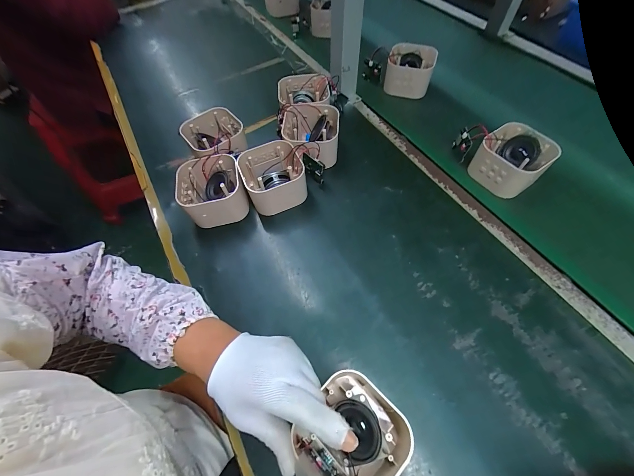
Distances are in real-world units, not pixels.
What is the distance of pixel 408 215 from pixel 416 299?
0.410 feet

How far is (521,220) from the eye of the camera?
41.6cm

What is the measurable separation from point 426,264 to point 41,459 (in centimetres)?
38.2

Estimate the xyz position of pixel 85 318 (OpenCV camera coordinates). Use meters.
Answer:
(-0.259, 0.090, 0.309)

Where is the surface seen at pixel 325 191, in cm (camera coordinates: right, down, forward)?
(1.4, -7.4, 44.4)

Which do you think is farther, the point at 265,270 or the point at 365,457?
the point at 265,270

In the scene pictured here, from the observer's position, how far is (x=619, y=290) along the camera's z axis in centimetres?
37.5

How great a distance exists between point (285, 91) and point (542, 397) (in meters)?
0.586

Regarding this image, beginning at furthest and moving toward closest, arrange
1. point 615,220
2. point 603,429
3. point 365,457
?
1. point 615,220
2. point 603,429
3. point 365,457

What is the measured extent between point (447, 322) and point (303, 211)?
24.9cm

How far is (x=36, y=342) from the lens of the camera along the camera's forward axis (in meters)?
0.208

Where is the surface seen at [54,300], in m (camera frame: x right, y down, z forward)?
(-0.251, 0.060, 0.264)

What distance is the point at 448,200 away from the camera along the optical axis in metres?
0.417

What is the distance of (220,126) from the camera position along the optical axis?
0.495 m

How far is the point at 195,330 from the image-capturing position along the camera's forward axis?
0.300 metres

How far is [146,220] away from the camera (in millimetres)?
1265

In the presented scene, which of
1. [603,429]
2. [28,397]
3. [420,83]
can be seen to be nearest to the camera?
[28,397]

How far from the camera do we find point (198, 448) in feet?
1.113

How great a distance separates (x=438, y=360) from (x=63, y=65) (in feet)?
3.641

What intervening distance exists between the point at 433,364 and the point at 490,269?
0.147m

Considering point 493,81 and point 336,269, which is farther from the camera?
point 493,81

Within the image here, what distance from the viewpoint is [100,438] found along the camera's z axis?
18.4 centimetres

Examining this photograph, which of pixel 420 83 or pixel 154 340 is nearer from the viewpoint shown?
pixel 154 340
